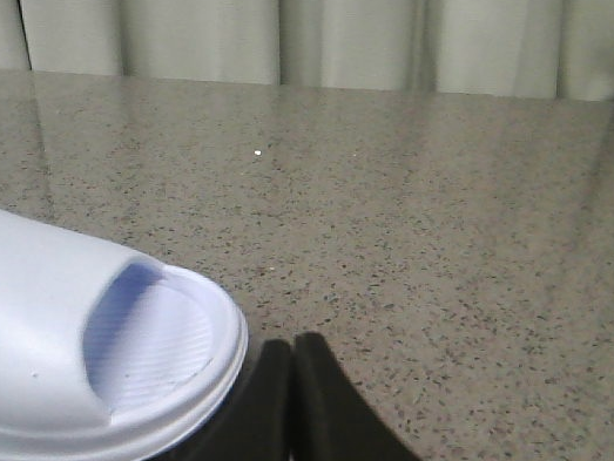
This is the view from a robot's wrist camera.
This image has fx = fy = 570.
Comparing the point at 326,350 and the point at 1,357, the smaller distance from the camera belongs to the point at 326,350.
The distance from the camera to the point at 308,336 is 11.4 cm.
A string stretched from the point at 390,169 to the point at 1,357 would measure 29.9 cm.
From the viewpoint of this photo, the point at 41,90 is 54.0 cm away.
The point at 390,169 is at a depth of 41.1 cm.
